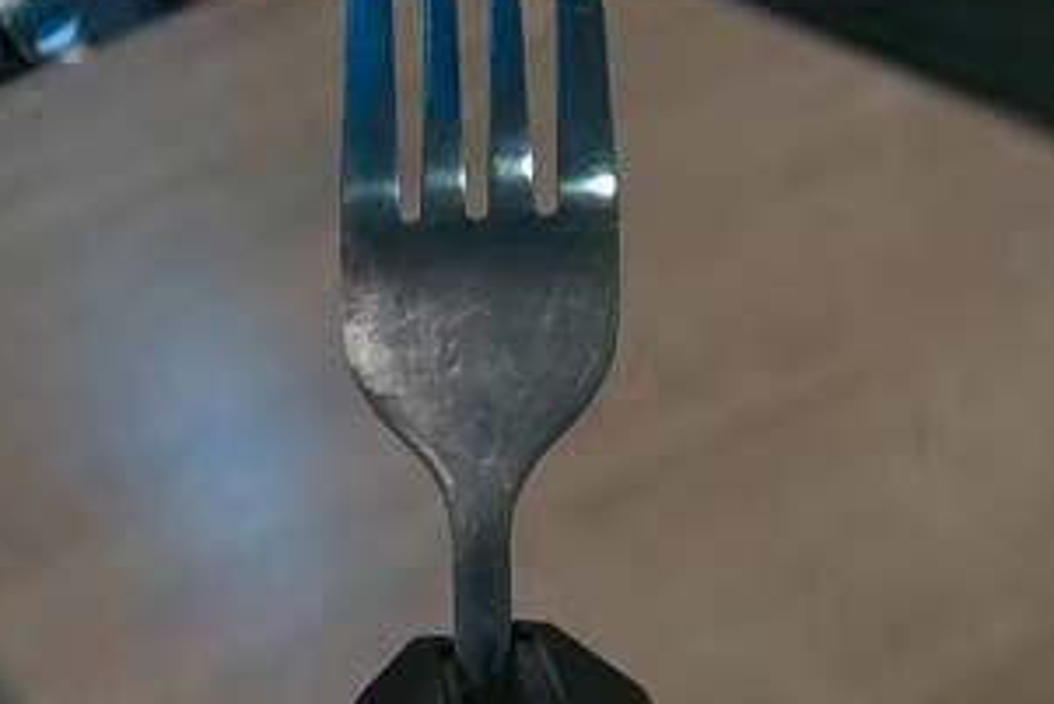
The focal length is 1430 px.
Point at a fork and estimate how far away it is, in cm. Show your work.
Location: (481, 320)
Opposite edges: (341, 237), (614, 228)
Size in the image = √((614 − 341)² + (237 − 228)²) = 273 px
Actual size ≈ 2.3 cm
Distance from the camera = focal length × actual size ÷ size in the image = 1430 × 2.3 ÷ 273 = 12.0 cm
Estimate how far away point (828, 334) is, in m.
0.329
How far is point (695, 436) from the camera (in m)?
0.316
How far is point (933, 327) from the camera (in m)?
0.319
